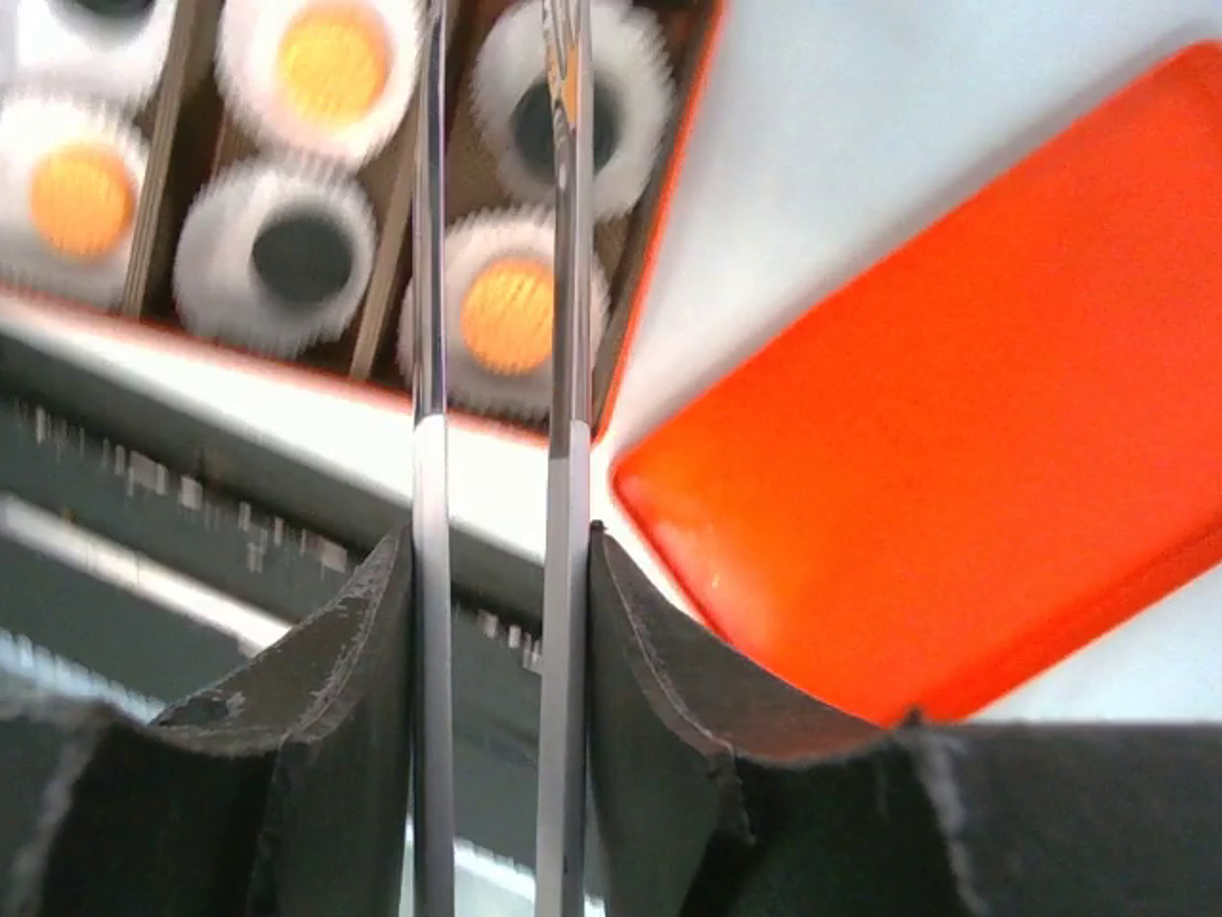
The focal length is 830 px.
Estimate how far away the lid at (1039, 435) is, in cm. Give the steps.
Real size ≈ 20.9 cm
Opposite edges: (905, 246), (1154, 598)
Size in the image = √((1154 − 905)² + (598 − 246)²) = 431 px
Depth = focal length × real size ÷ size in the image = 830 × 20.9 ÷ 431 = 40.2 cm
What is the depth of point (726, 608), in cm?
40.5
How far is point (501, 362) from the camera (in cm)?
37.7
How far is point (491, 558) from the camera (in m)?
0.410
